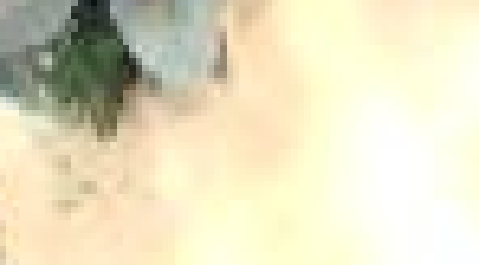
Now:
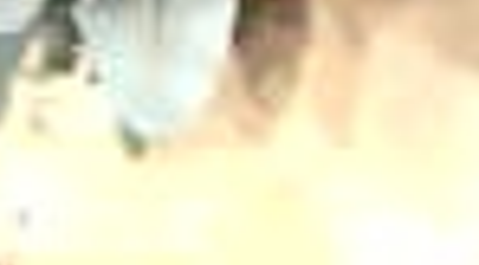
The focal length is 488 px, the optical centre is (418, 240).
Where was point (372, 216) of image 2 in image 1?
[273, 3]
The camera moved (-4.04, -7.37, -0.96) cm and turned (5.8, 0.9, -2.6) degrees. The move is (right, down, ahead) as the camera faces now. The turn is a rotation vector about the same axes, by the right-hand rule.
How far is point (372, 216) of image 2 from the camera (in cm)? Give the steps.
Match in image 1: (273, 3)
Lens distortion: too large to triangulate
Depth ≈ 20.8 cm
